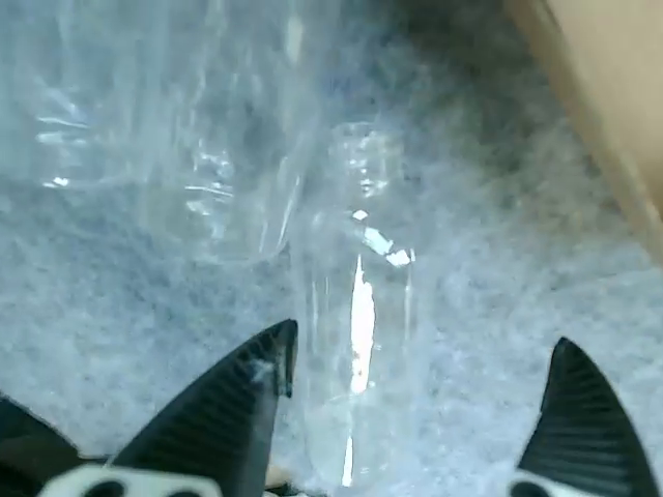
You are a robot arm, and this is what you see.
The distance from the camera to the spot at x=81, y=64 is 5 in.
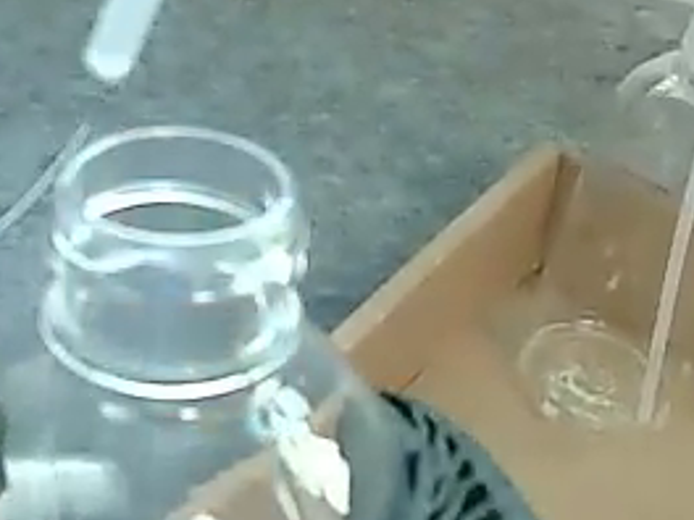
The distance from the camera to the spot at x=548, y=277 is 12 in.
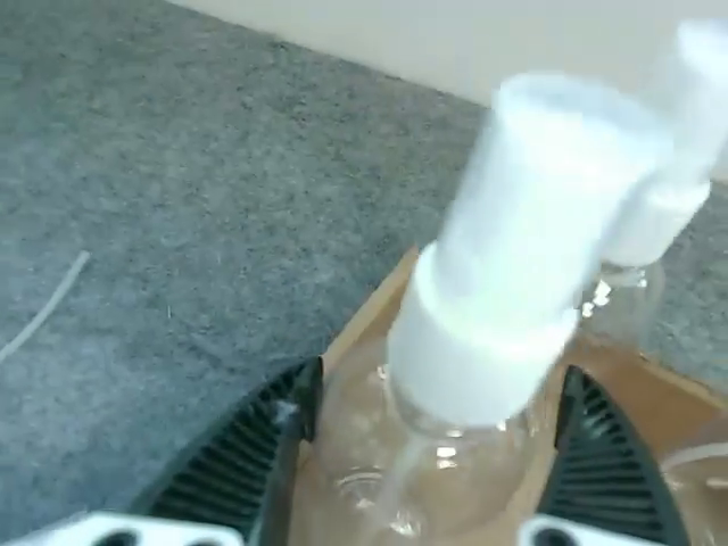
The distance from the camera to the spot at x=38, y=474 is 6 in.
